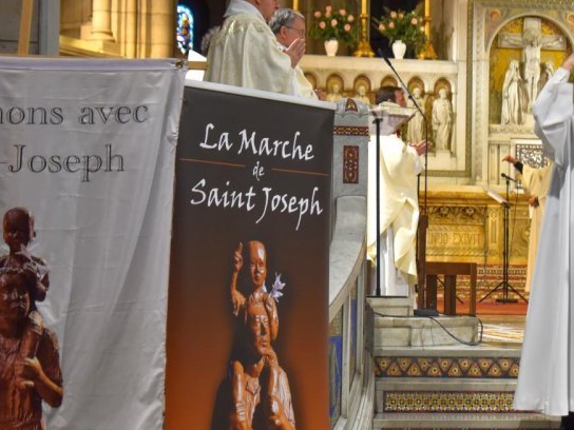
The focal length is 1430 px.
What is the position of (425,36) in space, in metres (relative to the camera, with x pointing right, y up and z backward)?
(1.52, 1.96, -15.58)

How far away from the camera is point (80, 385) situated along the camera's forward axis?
4400mm

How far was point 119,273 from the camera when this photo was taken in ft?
14.5

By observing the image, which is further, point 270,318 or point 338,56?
point 338,56

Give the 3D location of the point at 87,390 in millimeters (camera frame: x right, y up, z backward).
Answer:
(-609, -536, -4403)

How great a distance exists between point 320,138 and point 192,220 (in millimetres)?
628

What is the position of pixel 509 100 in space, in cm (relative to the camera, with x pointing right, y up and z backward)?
(239, 123, -1531)

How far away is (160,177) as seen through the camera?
4469 millimetres

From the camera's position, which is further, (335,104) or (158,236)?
(335,104)

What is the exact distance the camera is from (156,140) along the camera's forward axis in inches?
176

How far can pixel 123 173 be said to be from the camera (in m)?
4.44

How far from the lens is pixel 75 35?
57.8 feet

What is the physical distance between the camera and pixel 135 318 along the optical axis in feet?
14.5

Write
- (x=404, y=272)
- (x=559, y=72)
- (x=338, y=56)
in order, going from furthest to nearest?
1. (x=338, y=56)
2. (x=404, y=272)
3. (x=559, y=72)

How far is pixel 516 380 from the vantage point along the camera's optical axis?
7.21 m

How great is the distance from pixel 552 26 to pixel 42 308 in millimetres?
11897

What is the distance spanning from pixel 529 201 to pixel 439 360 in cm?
627

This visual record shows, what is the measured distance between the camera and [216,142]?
15.8 feet

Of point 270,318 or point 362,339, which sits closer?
point 270,318

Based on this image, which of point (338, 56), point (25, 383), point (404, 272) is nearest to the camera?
point (25, 383)

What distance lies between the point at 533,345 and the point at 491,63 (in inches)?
354

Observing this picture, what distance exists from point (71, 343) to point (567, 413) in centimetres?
302

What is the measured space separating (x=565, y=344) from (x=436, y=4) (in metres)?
10.0
